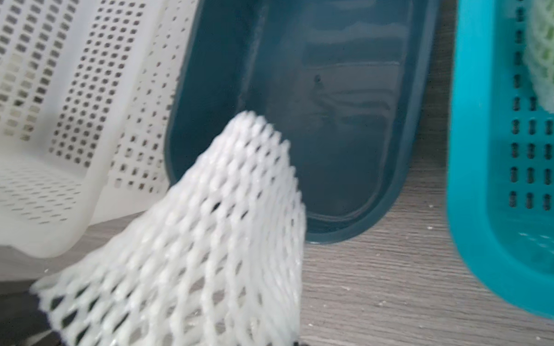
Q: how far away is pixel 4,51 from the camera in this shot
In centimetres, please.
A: It's about 33 cm away.
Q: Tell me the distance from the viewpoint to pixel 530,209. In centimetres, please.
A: Pixel 530,209 sits about 19 cm away.
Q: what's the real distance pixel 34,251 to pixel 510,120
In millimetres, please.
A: Looks like 309 mm.
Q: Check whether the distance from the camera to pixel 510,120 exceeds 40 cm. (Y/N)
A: N
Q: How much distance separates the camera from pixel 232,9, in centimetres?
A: Pixel 232,9 sits about 25 cm away.
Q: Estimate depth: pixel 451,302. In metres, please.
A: 0.19 m, roughly.
